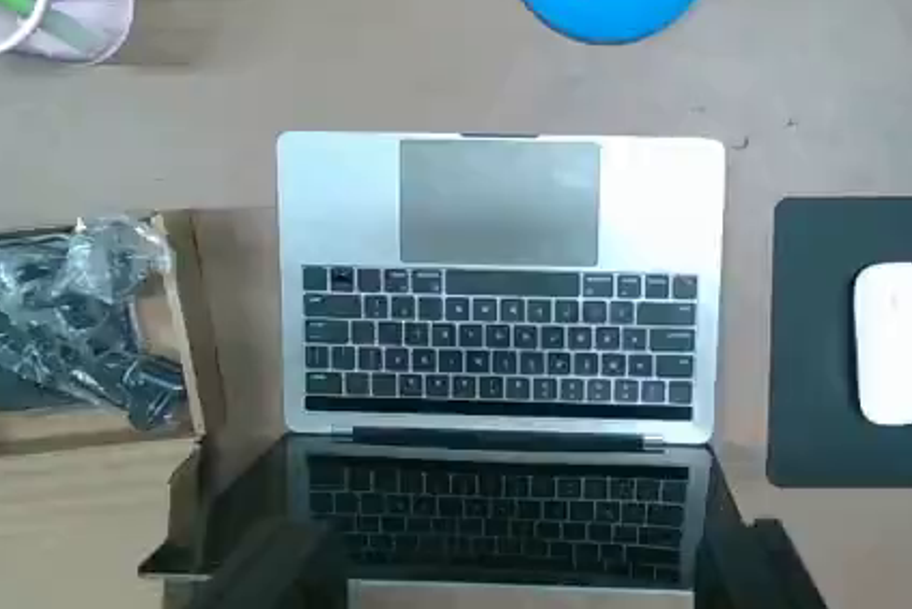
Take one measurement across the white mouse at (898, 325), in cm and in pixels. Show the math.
Actual size: about 11.3 cm
Edges: (895, 262), (904, 426)
Apparent size = sqrt((904 - 895)^2 + (426 - 262)^2) = 164 px
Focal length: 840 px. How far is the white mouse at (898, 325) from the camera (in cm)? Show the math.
Distance = focal length * actual size / apparent size = 840 * 11.3 / 164 = 57.9 cm
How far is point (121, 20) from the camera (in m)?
0.55
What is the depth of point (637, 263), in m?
0.57
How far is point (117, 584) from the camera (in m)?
0.53
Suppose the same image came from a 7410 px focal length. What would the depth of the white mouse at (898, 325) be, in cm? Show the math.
Distance = focal length * actual size / apparent size = 7410 * 11.3 / 164 = 510.6 cm
